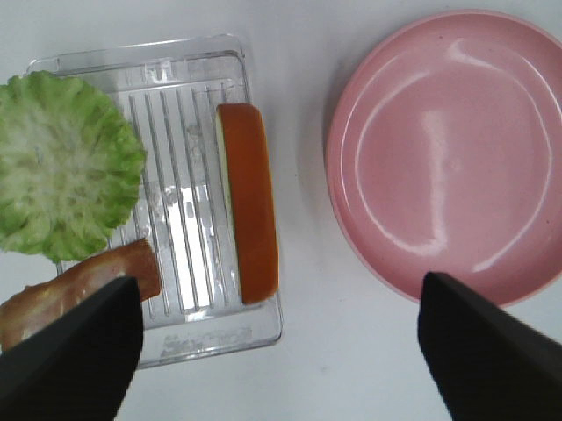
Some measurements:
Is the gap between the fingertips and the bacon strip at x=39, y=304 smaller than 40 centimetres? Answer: yep
